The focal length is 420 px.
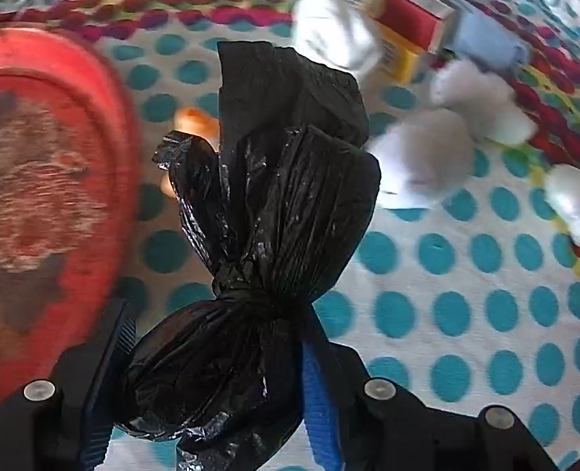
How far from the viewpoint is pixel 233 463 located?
0.093m

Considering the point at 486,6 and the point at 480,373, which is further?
the point at 486,6

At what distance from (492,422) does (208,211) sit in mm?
94

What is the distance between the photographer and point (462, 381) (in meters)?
0.191

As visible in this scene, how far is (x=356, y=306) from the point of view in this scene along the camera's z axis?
20.4cm

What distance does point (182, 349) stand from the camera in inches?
3.70

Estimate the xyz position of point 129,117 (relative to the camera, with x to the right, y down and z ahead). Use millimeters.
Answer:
(-80, -59, 195)

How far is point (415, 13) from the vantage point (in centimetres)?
24.3

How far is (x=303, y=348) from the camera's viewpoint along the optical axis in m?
0.102

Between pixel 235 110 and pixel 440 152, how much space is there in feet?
0.367

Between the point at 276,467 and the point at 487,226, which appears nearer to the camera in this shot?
the point at 276,467

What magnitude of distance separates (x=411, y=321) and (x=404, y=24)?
0.192 m

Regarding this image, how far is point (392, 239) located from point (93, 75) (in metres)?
0.196

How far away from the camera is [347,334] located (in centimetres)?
19.7

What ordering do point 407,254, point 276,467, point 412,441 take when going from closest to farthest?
point 412,441 < point 276,467 < point 407,254

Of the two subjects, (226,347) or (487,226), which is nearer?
(226,347)

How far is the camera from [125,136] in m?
0.188

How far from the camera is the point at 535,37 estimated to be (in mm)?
346

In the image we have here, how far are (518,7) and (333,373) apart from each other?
0.472m

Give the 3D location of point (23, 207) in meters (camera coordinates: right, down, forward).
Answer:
(-0.152, -0.015, 0.206)

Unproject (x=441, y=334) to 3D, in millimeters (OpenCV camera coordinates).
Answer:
(78, 51, 201)

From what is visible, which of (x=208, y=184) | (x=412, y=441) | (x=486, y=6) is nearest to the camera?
(x=412, y=441)

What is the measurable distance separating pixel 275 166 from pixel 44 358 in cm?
14.7
